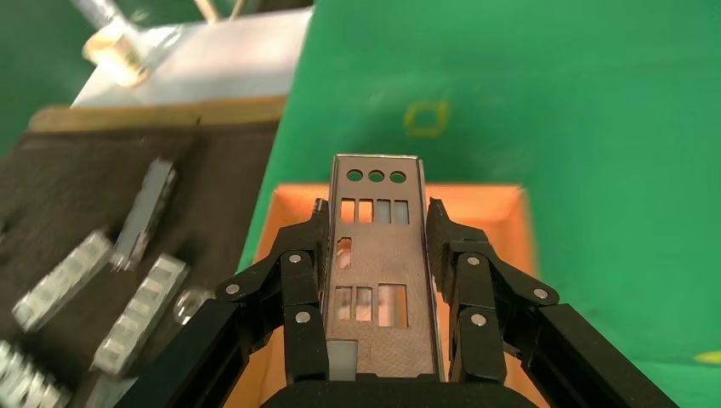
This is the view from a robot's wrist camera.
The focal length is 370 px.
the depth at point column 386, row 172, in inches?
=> 7 in
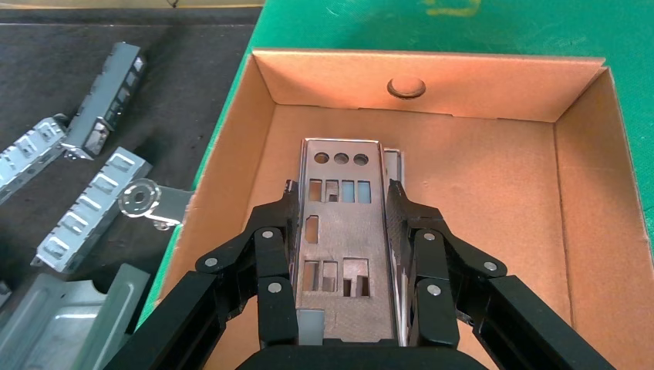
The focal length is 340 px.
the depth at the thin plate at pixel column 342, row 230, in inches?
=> 6 in
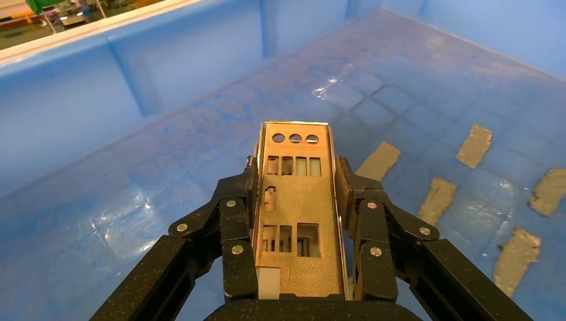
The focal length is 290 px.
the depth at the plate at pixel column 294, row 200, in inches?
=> 6 in
